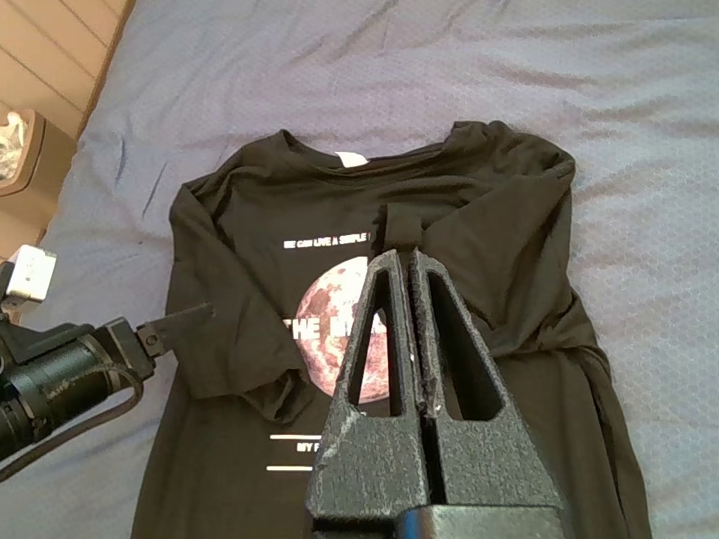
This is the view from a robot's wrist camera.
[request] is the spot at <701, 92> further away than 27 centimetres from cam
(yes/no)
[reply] yes
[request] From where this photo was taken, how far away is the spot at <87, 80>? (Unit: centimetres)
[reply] 143.1 centimetres
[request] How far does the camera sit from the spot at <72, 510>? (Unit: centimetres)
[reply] 47.3 centimetres
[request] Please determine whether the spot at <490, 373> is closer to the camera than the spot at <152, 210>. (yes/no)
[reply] yes
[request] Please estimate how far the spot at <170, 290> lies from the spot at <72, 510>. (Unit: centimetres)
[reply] 23.4 centimetres
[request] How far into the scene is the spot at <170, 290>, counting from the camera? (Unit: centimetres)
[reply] 50.5 centimetres
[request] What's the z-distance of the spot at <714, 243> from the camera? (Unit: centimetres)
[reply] 40.2 centimetres
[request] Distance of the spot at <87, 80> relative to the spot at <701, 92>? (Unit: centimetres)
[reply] 154.9 centimetres
